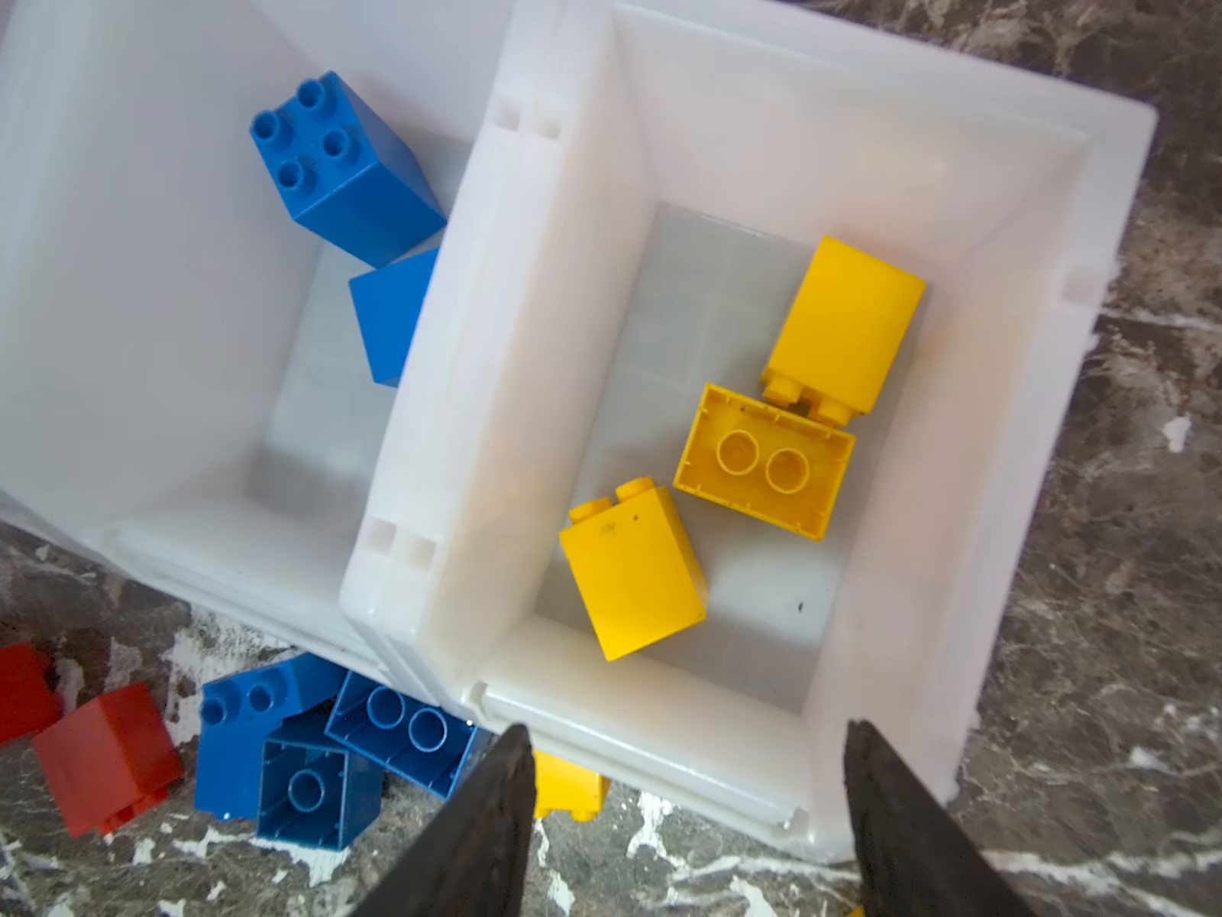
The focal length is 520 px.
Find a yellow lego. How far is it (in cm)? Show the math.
Location: (855, 300)
Opposite edges: (789, 314), (892, 360)
Apparent span = sqrt((892 - 789)^2 + (360 - 314)^2) = 113 px
Real span ≈ 3.1 cm
Distance = focal length * real span / apparent span = 520 * 3.1 / 113 = 14.3 cm
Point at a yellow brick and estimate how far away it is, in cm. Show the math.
Location: (764, 463)
Opposite edges: (690, 435), (839, 490)
Apparent span = sqrt((839 - 690)^2 + (490 - 435)^2) = 159 px
Real span ≈ 4.8 cm
Distance = focal length * real span / apparent span = 520 * 4.8 / 159 = 15.7 cm
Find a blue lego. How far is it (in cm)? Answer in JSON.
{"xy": [347, 173], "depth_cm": 15.2}
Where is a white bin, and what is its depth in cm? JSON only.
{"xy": [687, 138], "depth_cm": 14.0}
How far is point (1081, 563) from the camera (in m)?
0.172
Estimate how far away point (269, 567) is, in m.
0.155
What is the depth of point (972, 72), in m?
0.101
